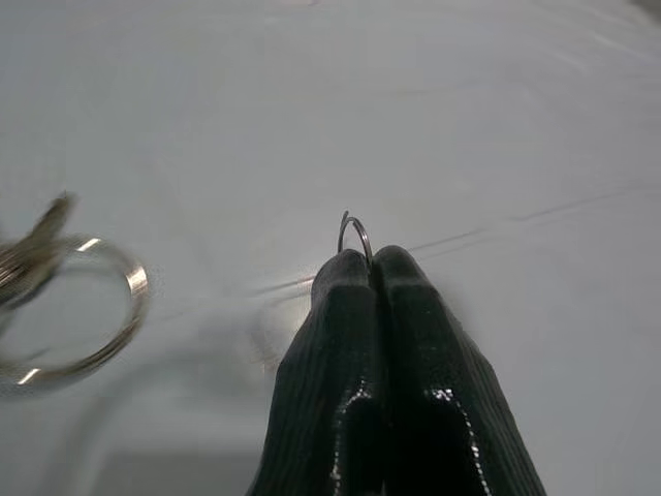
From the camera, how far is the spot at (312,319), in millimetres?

approximately 68 millimetres

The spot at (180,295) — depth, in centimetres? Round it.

approximately 12 centimetres

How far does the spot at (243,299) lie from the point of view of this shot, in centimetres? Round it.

approximately 13 centimetres

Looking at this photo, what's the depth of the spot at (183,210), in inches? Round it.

approximately 6 inches

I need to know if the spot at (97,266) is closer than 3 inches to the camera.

no

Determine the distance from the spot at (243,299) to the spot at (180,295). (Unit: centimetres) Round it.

approximately 2 centimetres

